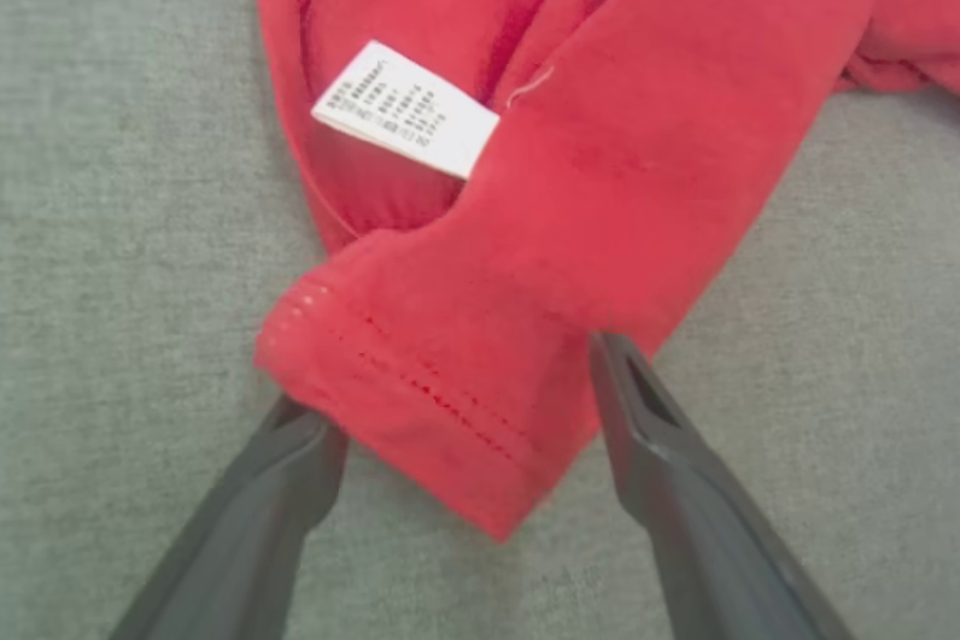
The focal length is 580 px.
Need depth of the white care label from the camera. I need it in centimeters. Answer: I'd say 12.5 cm.
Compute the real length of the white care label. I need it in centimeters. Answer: Roughly 3.4 cm.
